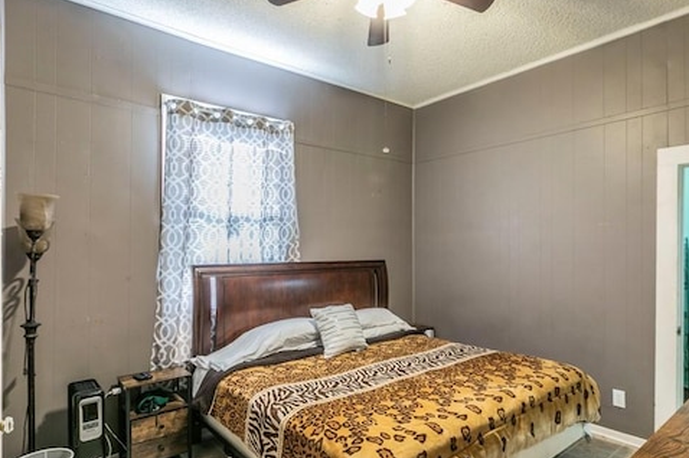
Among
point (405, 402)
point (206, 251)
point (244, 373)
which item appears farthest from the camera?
point (206, 251)

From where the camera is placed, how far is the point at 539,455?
7.47 feet

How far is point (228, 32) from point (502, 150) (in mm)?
2523

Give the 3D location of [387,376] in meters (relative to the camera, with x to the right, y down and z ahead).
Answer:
(0.27, 0.91, 2.55)

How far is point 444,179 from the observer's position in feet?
14.4

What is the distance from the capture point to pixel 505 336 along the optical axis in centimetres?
374

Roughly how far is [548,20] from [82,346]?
385cm

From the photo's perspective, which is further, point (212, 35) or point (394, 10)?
point (212, 35)

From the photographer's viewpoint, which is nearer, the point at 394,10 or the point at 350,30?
the point at 394,10

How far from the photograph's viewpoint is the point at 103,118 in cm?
294

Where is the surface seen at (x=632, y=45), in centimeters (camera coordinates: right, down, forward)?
(213, -136, 299)

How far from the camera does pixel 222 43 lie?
3408 mm

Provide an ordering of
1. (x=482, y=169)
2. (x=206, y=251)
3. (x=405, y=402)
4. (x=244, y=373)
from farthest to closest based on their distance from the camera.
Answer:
(x=482, y=169)
(x=206, y=251)
(x=244, y=373)
(x=405, y=402)

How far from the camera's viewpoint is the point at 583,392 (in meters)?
2.56

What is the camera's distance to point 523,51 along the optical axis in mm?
3363

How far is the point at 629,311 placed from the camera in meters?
2.94

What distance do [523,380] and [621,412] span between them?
1286 millimetres

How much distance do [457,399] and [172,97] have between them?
282 centimetres

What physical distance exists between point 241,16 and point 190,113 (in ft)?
2.55

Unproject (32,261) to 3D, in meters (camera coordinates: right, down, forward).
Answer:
(-1.73, 0.18, 2.45)

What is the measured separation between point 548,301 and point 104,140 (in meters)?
3.59

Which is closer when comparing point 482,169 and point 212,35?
point 212,35

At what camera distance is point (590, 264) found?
318cm
